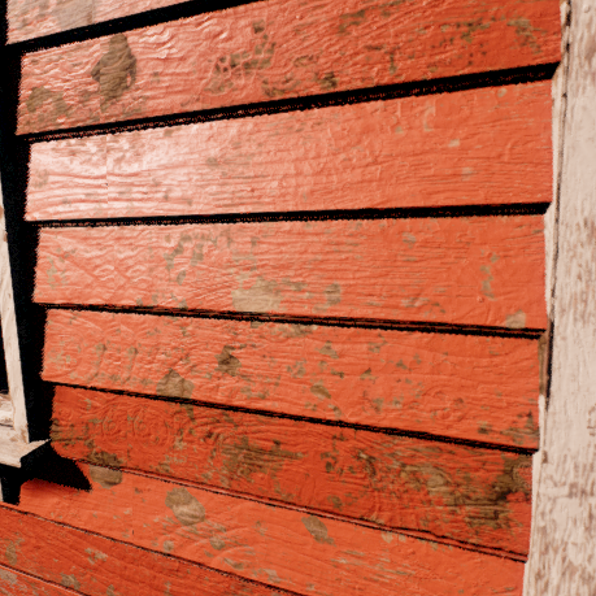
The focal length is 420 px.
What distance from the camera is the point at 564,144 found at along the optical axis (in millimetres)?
660

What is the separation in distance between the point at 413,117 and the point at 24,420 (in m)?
1.21

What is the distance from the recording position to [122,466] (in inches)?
42.0

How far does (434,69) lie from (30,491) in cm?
148

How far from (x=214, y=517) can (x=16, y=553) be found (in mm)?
747

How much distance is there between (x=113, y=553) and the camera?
3.79 feet

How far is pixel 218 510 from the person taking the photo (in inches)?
40.3

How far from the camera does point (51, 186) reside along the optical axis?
98cm

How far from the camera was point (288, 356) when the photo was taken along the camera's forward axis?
89 cm

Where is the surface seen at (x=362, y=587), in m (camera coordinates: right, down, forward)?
(0.13, 0.61, 0.94)

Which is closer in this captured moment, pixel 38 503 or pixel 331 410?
pixel 331 410

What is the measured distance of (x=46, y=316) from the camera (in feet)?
3.52

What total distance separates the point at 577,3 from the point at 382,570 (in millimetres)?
1074

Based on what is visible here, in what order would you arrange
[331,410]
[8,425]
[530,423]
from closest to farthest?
[530,423], [331,410], [8,425]

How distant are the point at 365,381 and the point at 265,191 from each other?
1.41ft

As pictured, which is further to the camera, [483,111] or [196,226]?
[196,226]

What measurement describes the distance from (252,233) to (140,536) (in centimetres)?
85

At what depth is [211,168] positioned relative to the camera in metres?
0.85

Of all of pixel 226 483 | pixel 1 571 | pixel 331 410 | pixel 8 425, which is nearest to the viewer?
pixel 331 410

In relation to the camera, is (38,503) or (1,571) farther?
(1,571)

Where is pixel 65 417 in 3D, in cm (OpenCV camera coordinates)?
(-64, 32, 111)

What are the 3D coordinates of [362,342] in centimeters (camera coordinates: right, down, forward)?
(13, 8, 84)

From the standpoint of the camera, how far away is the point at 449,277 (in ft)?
2.52
